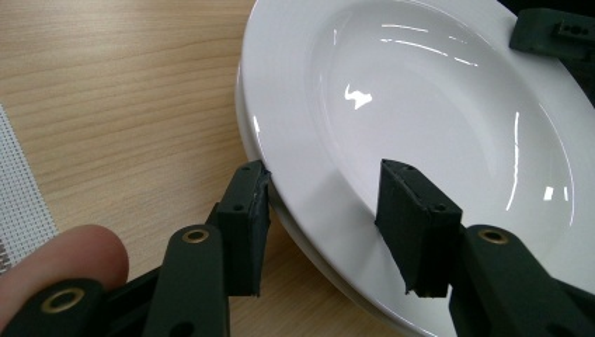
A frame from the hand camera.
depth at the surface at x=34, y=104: 131mm
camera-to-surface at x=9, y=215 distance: 107mm
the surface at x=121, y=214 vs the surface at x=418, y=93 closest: The surface at x=121, y=214
